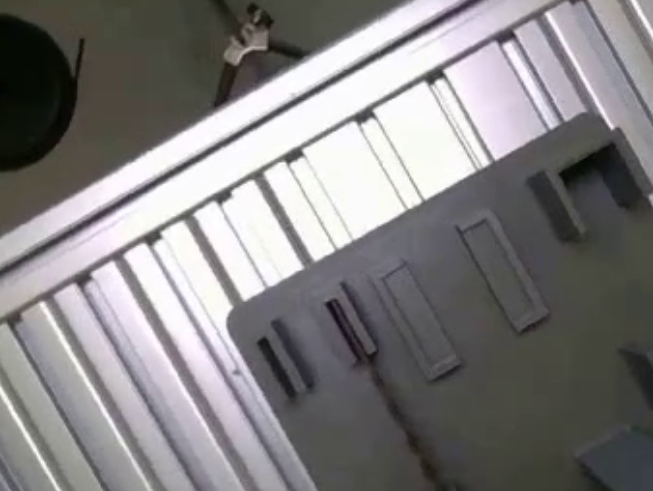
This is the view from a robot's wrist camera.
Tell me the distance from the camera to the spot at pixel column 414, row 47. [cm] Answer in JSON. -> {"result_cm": 37.8}
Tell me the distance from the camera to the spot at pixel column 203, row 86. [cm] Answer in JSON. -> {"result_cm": 120.6}
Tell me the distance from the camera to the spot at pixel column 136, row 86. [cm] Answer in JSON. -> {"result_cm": 121.4}
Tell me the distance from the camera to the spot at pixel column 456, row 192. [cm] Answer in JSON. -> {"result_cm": 36.4}
